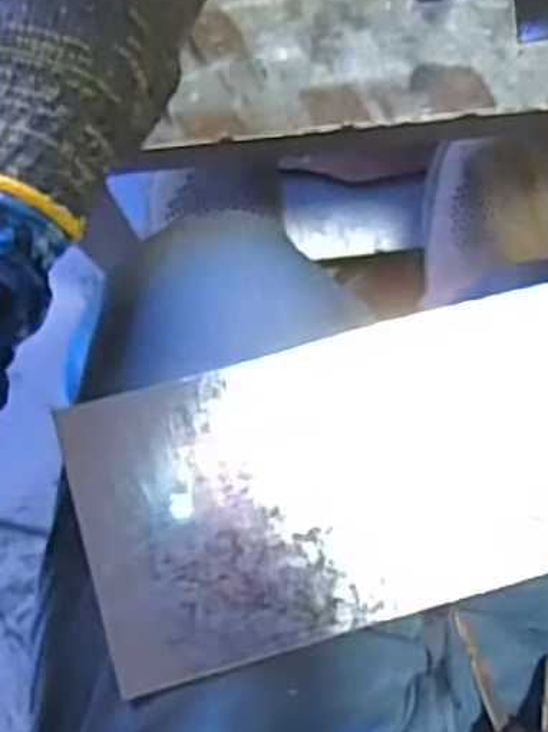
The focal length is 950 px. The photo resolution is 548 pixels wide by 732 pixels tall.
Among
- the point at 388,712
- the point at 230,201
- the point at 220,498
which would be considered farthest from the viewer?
the point at 230,201

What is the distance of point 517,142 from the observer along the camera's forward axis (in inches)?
28.93

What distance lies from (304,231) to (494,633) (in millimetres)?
455

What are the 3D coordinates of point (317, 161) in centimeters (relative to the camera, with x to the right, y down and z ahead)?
(3.7, -17.0, 78.3)

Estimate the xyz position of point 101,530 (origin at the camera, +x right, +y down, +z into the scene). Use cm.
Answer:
(-5.9, 5.6, 33.5)

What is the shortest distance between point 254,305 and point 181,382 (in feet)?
0.127

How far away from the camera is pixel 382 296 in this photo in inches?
35.52

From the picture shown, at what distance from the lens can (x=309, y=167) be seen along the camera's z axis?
0.785 m

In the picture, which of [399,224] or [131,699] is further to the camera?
[399,224]

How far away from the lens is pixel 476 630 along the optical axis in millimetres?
410

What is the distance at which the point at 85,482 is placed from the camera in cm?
33.5

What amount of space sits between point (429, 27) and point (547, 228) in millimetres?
381

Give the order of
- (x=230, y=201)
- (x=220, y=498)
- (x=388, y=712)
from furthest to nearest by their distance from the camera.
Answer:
(x=230, y=201), (x=388, y=712), (x=220, y=498)

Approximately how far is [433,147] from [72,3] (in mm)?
501

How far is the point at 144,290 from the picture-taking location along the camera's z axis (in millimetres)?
366

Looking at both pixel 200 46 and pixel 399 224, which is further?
pixel 399 224

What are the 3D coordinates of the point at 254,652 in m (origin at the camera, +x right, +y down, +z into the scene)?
(-0.006, 0.100, 0.340)

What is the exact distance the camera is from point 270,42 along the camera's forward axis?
0.413 meters

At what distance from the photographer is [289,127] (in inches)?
16.22

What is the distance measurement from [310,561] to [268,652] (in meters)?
0.035

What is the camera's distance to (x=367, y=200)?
80.1 centimetres

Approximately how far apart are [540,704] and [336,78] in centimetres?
28.6

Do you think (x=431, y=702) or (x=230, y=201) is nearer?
(x=431, y=702)
